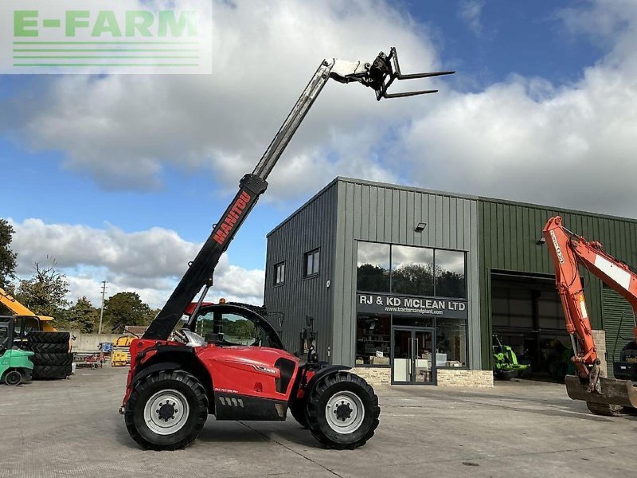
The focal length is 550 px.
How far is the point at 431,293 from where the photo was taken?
2097 centimetres

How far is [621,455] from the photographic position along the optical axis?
8320 mm

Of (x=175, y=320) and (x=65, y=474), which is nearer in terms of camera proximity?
(x=65, y=474)

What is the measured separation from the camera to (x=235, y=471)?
644cm

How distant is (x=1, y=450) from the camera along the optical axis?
7203mm

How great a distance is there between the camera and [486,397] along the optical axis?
17.2 metres

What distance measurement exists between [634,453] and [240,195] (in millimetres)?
7308

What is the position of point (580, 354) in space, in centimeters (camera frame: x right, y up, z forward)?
(617, -271, 1299)

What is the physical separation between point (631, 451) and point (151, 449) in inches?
286

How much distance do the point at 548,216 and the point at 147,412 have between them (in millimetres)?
20096

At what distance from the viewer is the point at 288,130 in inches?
355

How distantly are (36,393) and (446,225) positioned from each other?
14967mm

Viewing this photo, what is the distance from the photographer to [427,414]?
12.2 meters

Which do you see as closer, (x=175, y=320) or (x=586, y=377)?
(x=175, y=320)

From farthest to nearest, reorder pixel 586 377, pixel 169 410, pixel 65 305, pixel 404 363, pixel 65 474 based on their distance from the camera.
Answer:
1. pixel 65 305
2. pixel 404 363
3. pixel 586 377
4. pixel 169 410
5. pixel 65 474

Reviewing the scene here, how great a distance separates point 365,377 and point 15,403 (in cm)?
1076

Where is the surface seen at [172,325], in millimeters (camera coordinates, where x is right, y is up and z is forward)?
(-2207, -1312, 8336)

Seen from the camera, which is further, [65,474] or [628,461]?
[628,461]

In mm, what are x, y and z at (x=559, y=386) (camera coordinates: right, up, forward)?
(10356, -6351, 23750)

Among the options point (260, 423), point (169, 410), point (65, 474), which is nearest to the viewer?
point (65, 474)

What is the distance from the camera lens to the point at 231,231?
8.78m

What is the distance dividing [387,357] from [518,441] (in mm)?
10984

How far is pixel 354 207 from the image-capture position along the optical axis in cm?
2016
